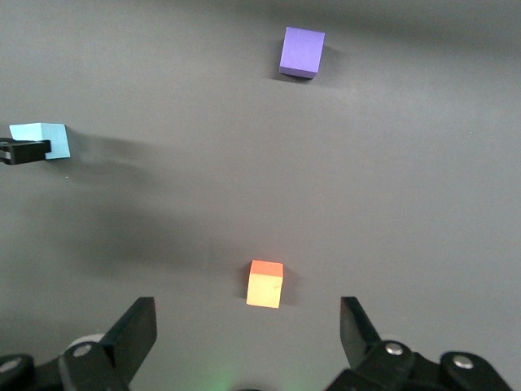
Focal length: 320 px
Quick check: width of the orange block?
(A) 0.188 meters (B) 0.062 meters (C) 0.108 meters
(B)
